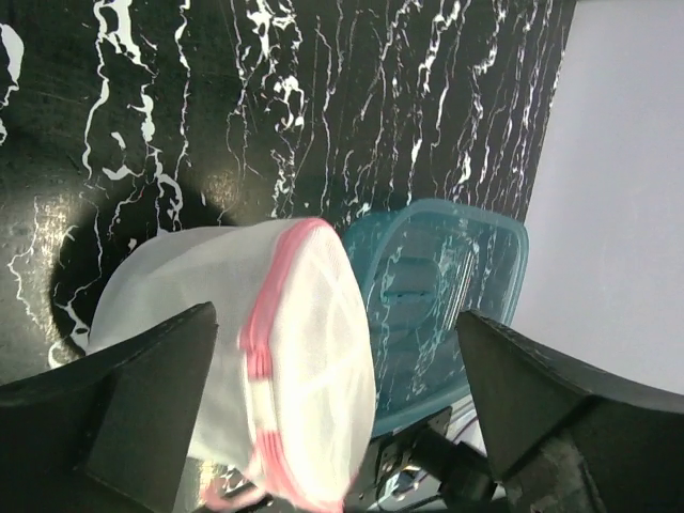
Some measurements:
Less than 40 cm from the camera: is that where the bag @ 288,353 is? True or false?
True
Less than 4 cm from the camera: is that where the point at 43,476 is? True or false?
False
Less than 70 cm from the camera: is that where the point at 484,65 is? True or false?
True
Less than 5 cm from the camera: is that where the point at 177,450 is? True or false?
False
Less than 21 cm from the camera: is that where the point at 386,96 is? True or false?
False
